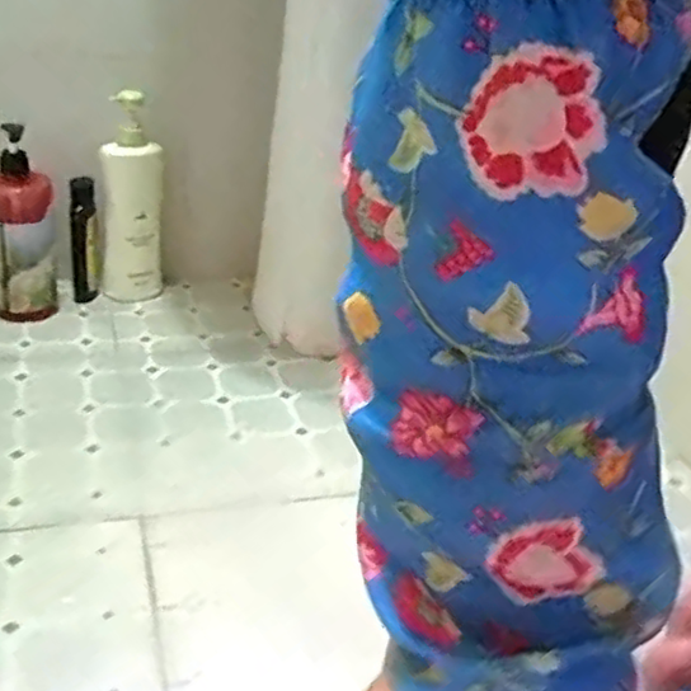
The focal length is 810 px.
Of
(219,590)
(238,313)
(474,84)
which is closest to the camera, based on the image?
(474,84)

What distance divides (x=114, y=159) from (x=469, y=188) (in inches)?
33.53

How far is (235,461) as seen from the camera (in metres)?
0.806

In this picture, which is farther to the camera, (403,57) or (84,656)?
(84,656)

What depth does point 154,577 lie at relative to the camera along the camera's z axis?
65.9 cm

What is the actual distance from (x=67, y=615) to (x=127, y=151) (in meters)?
0.578

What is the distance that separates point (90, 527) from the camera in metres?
0.695

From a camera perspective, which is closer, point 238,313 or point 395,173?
point 395,173

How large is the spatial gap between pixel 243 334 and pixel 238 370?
94 millimetres

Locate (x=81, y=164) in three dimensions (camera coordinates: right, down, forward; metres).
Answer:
(-0.318, -0.218, 0.956)

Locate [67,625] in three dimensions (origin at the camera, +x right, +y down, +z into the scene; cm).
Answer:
(-21.2, 21.4, 60.5)

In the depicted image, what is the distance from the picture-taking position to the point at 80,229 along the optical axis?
3.212 feet

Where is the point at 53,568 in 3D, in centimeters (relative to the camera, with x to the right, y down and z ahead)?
(-23.9, 18.3, 65.0)

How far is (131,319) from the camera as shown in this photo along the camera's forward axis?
102.1cm

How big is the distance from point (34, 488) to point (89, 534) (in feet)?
0.267

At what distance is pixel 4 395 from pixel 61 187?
0.268 m

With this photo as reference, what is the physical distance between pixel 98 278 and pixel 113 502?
378mm

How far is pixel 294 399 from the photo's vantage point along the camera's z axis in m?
0.915

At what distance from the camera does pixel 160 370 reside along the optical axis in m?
0.919

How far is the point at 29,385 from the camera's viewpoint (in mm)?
852

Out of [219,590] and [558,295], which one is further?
[219,590]

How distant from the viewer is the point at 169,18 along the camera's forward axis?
1.035 m

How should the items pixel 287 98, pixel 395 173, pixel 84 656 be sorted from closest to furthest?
pixel 395 173 → pixel 84 656 → pixel 287 98
